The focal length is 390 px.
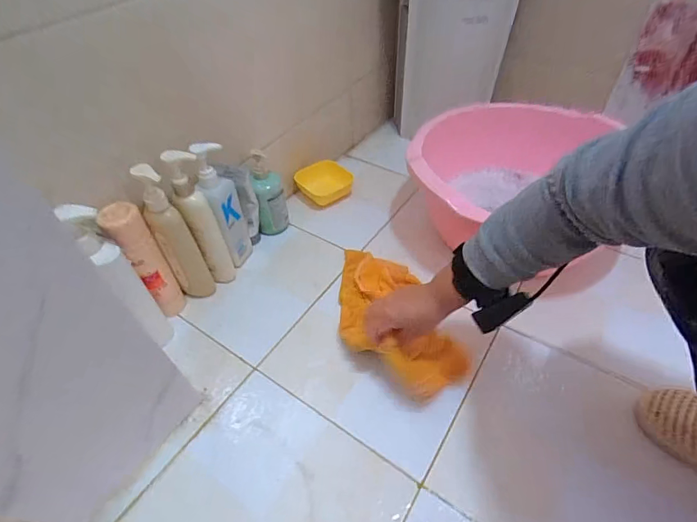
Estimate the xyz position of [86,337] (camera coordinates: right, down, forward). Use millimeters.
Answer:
(-350, 102, 520)

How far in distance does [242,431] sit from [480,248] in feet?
1.332

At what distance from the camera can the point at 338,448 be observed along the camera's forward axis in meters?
0.537

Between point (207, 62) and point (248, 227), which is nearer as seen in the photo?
point (248, 227)

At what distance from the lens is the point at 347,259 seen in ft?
2.491

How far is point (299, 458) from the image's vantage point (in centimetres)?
52.7

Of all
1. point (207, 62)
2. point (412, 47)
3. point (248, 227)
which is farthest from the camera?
point (412, 47)

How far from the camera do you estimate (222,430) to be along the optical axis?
54.9 cm

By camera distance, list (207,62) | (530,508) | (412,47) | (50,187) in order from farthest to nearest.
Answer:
1. (412,47)
2. (207,62)
3. (50,187)
4. (530,508)

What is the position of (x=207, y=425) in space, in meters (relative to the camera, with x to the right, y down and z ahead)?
(-0.204, 0.237, 0.562)

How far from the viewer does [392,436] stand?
21.35 inches

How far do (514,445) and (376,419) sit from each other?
0.194m

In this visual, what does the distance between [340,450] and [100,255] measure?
1.388 feet

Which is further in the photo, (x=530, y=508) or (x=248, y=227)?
(x=248, y=227)

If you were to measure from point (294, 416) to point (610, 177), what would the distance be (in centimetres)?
48.3

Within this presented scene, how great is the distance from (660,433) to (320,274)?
570 millimetres

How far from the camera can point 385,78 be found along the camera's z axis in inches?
45.22

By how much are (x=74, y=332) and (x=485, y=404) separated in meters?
0.578

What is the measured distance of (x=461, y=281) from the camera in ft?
1.573

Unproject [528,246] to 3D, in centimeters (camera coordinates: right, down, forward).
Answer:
(19.0, -1.6, 41.2)

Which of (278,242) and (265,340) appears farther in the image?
(278,242)

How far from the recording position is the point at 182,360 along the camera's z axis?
632mm

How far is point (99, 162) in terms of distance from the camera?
0.568 meters
